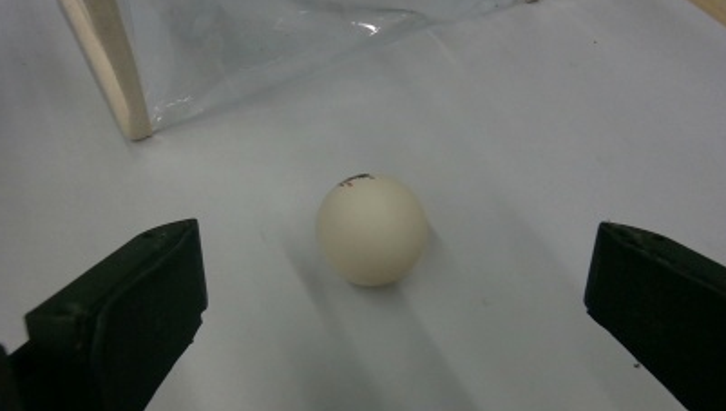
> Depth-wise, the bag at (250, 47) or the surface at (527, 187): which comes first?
the surface at (527, 187)
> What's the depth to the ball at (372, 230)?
125 mm
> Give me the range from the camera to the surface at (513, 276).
156 mm
